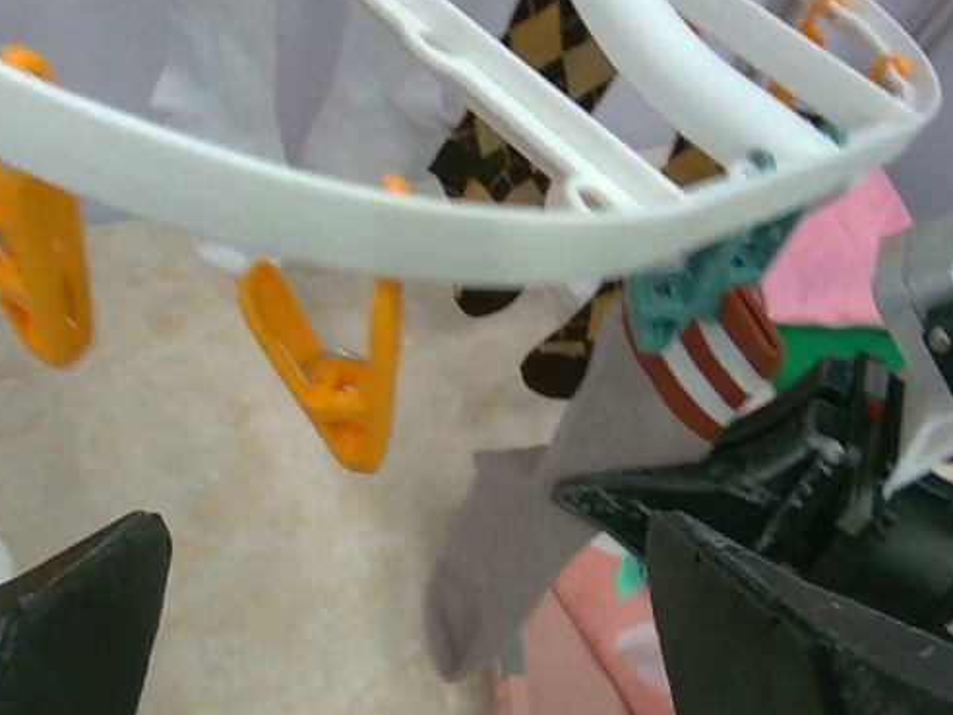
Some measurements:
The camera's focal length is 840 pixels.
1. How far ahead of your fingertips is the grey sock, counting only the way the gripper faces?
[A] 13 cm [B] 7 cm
[A] 13 cm
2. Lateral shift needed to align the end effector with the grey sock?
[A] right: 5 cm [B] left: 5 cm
[A] right: 5 cm
